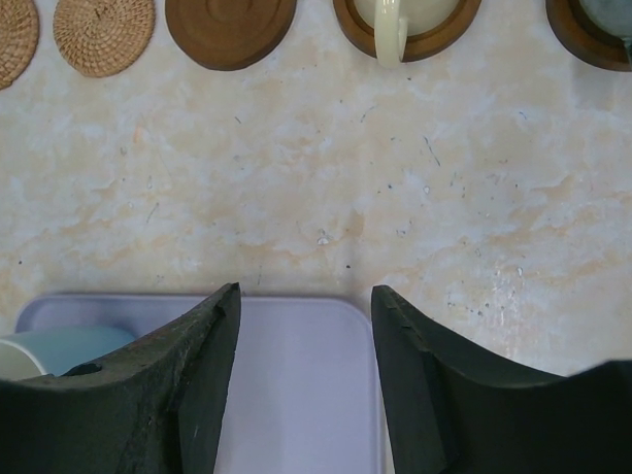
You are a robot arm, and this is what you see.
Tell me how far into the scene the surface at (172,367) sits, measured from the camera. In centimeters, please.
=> Roughly 8 cm.
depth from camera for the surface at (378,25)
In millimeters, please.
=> Roughly 223 mm.
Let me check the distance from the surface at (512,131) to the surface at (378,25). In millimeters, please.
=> Roughly 126 mm.
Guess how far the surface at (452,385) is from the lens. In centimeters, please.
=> Roughly 7 cm.
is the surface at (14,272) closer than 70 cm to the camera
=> Yes.
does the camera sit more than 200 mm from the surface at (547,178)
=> Yes.
